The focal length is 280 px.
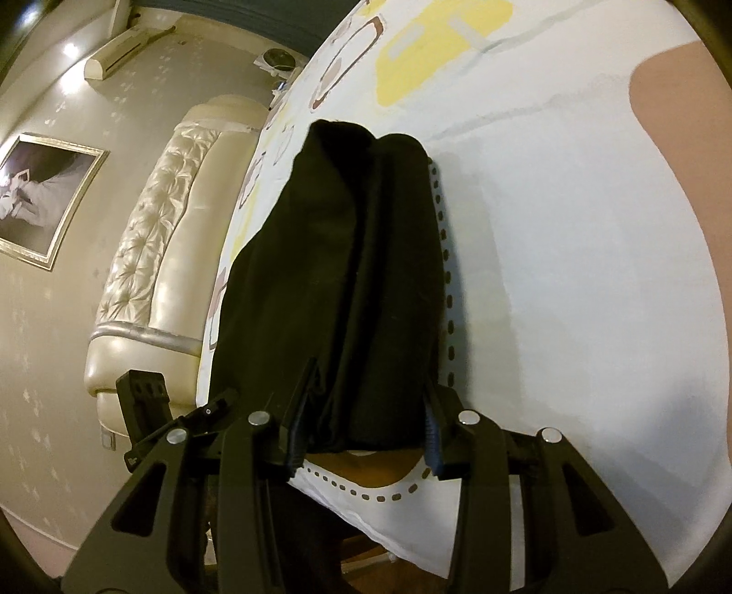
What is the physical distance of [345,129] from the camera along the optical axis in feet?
0.434

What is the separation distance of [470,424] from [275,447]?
5.6 cm

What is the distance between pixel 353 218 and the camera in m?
0.119

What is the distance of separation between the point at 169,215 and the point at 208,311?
55.4 centimetres

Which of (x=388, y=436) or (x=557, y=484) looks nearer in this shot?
(x=557, y=484)

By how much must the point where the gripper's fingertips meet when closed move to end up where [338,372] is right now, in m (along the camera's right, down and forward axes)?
(-0.011, -0.008, -0.028)

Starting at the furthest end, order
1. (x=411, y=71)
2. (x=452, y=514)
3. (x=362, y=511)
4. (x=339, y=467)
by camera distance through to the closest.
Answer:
(x=411, y=71), (x=339, y=467), (x=362, y=511), (x=452, y=514)

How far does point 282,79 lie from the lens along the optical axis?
74.62 inches

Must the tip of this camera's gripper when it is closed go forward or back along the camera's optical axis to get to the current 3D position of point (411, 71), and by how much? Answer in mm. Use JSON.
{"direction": "forward", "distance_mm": 76}

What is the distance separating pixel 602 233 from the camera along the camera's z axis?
0.071m

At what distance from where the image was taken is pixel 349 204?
0.120 meters

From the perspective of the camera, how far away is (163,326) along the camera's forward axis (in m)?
0.910

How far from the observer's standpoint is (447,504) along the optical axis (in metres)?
0.092

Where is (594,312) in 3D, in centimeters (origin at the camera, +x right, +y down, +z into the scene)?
(7.6, 0.6, 7.0)

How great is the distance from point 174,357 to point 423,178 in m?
1.119

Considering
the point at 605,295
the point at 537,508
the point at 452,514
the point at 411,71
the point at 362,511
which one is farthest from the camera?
the point at 411,71

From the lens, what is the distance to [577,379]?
0.070m

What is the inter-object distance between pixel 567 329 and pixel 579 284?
0.65 inches

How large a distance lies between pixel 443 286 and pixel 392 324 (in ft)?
0.095

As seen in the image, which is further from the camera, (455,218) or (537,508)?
(455,218)

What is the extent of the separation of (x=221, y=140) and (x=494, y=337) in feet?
5.668

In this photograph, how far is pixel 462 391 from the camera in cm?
10.8

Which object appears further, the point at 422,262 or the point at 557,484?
the point at 422,262

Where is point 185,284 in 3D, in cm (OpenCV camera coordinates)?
(-75.2, -4.3, 100.4)

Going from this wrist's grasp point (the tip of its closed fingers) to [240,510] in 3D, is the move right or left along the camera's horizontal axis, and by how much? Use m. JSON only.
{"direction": "left", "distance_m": 0.027}

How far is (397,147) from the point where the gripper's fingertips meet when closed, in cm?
11.6

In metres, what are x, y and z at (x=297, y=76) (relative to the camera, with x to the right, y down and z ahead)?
(-0.501, -1.610, 1.561)
